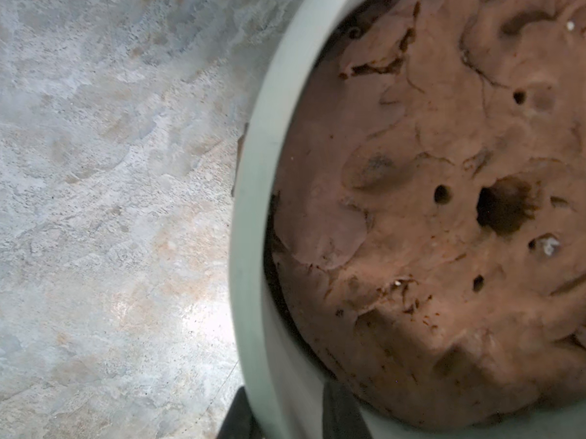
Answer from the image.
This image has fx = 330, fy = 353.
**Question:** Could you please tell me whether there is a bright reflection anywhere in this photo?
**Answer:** Yes, at the lower left.

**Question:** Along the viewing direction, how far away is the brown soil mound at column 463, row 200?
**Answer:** Around 12.0 cm.

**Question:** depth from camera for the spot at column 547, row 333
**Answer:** About 14.1 cm from the camera.

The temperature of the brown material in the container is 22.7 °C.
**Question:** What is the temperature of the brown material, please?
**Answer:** The brown material's temperature is 22.7 °C.

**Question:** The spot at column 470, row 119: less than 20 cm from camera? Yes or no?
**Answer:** Yes.

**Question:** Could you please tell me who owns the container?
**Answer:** I'm sorry, but the photo can't tell me who owns the container.

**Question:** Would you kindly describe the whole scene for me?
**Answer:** A pale, rounded container filled with a brown, clay-like material sits on a mottled grey and beige surface. The brown material is lumpy and cracked, with several holes in it. Dark gripper tips are visible at the bottom edge of the photo.

